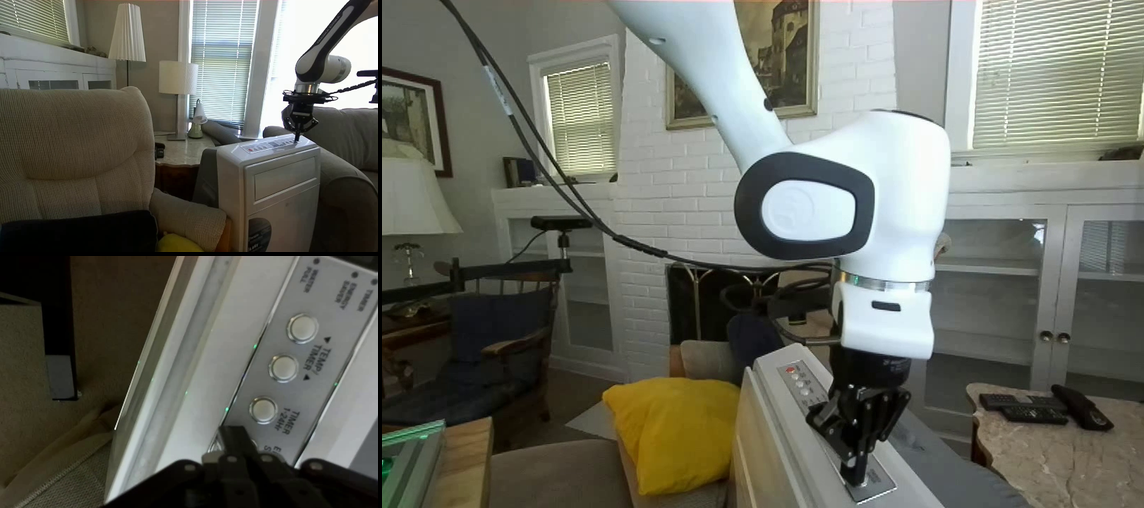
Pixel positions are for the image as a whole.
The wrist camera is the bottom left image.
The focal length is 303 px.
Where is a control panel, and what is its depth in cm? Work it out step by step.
Position in the image: (295, 393)
Edges: (266, 323), (348, 362)
Size in pixels = √((348 - 266)² + (362 - 323)²) = 91 px
True size ≈ 4.7 cm
Depth = focal length · true size / size in pixels = 303 · 4.7 / 91 = 15.6 cm
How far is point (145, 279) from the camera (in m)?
0.948
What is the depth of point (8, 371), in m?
1.022
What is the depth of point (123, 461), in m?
0.204
